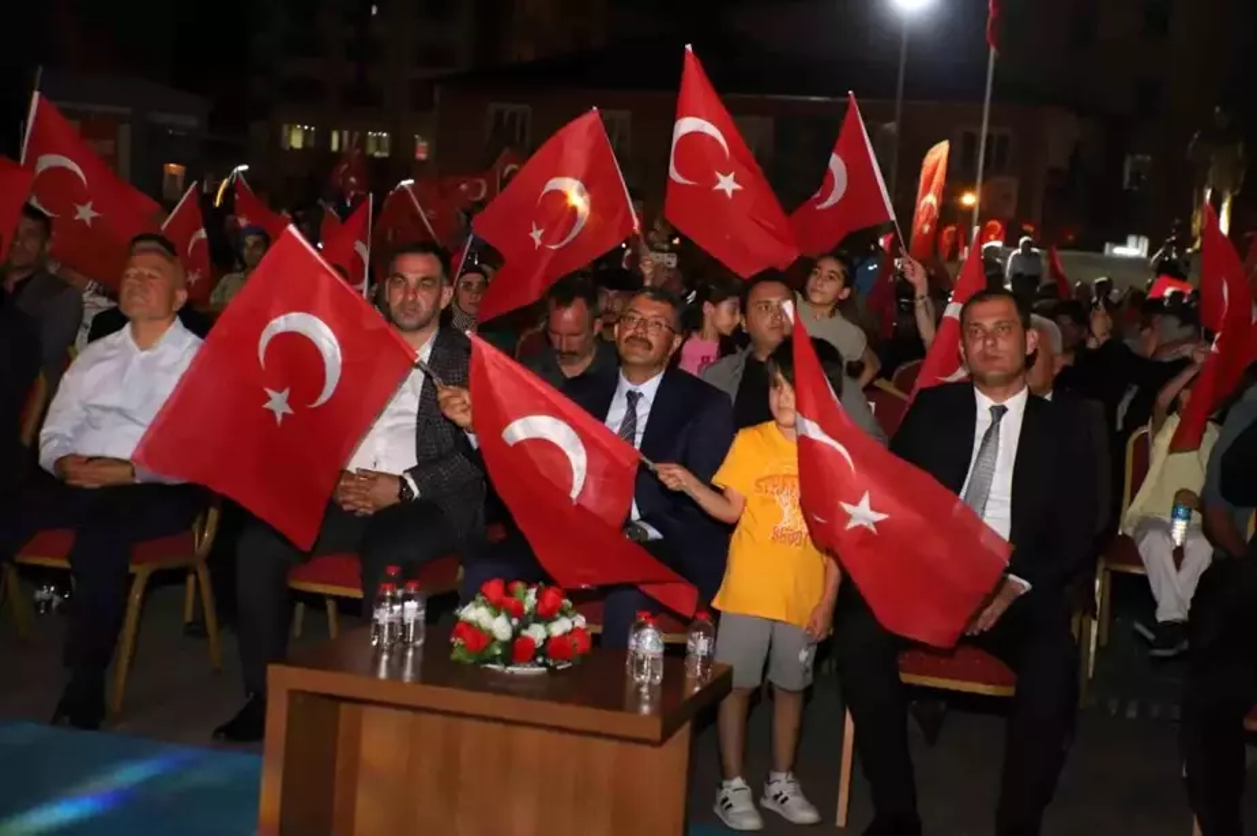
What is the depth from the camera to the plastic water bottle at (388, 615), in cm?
464.5
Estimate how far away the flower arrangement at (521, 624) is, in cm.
444.5
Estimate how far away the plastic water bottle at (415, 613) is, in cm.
469.1
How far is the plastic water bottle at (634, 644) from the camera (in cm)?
453.1
